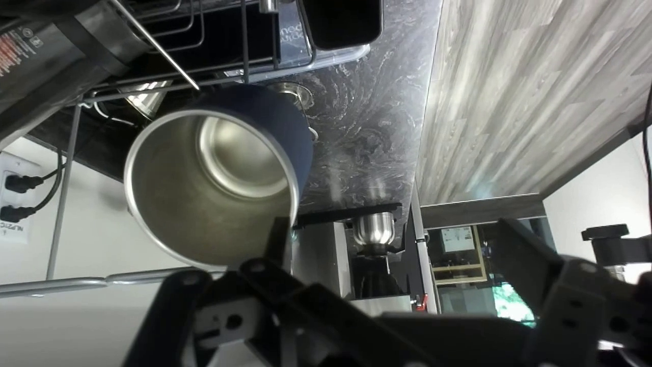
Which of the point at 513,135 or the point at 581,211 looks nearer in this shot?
the point at 513,135

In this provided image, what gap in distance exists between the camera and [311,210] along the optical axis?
59.05 inches

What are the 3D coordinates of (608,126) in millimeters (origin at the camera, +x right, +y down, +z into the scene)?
(2482, -519, 3295)

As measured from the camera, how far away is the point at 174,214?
229 mm

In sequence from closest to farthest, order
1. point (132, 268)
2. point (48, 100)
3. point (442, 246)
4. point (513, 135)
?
1. point (48, 100)
2. point (132, 268)
3. point (513, 135)
4. point (442, 246)

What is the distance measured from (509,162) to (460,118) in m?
1.393

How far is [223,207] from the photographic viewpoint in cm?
25.7

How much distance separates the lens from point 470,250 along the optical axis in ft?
18.968

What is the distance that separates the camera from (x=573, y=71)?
8.002ft

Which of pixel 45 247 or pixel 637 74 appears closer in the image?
pixel 45 247

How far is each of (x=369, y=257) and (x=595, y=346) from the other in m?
1.621

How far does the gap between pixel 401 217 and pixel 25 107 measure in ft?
4.799

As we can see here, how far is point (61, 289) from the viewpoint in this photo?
261mm

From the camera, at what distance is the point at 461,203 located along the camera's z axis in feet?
18.466

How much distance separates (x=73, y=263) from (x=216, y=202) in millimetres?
499

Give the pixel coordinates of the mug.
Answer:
(277, 120)

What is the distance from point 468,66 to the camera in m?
2.302

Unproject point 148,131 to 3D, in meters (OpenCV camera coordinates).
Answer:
(-0.087, -0.026, 0.184)
